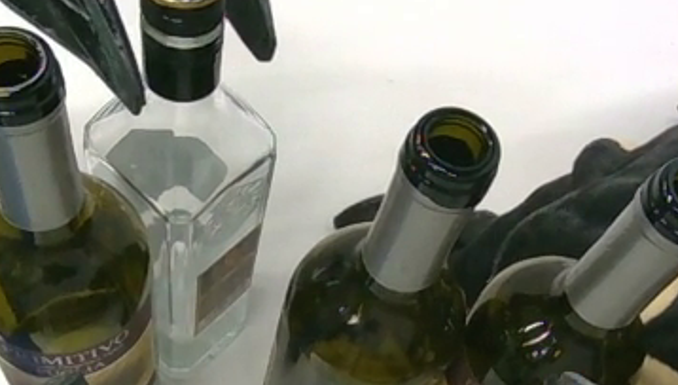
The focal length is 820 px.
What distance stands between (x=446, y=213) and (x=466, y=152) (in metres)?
0.019

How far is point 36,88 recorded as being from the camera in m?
0.232

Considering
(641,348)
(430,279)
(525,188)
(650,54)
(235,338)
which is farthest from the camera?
(650,54)

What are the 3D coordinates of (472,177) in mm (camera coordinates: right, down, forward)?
(38, -4, 238)

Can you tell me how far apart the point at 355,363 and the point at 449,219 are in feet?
0.284

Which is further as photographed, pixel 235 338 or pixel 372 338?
pixel 235 338

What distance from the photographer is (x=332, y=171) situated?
1.943ft

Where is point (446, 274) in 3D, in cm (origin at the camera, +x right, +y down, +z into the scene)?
(4.2, 3.2, 32.0)

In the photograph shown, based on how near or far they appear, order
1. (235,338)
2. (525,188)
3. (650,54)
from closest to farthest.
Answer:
(235,338), (525,188), (650,54)

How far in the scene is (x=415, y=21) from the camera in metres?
0.689

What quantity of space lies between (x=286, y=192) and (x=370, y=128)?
0.291ft

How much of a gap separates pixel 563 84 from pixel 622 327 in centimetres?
40.4

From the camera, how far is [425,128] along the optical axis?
24.5cm

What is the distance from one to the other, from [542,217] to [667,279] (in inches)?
5.55

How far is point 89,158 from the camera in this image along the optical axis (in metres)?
0.345

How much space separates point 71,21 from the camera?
1.022 feet

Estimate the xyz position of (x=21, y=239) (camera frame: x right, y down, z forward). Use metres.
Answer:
(-0.114, 0.017, 0.291)

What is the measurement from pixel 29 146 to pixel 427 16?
49.3 centimetres

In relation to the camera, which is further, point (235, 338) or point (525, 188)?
point (525, 188)

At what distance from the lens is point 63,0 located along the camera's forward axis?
0.306m

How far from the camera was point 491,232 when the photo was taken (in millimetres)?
487

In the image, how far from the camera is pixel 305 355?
12.81 inches
